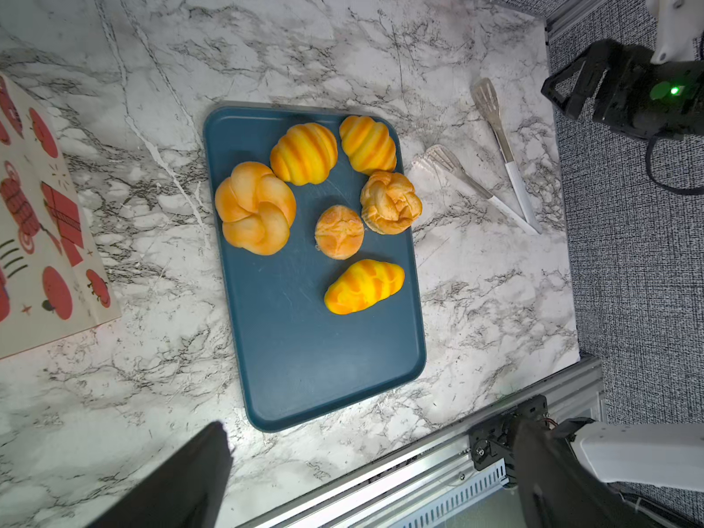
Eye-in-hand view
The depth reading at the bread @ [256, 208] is 348 millimeters.
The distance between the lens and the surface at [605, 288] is 621 millimeters.
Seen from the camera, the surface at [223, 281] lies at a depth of 355 millimeters.
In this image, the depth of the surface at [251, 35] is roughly 383 millimeters.
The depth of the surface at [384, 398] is 449 millimeters.
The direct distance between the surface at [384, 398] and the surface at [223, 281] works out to 283 millimeters.
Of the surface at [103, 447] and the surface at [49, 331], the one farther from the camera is the surface at [103, 447].
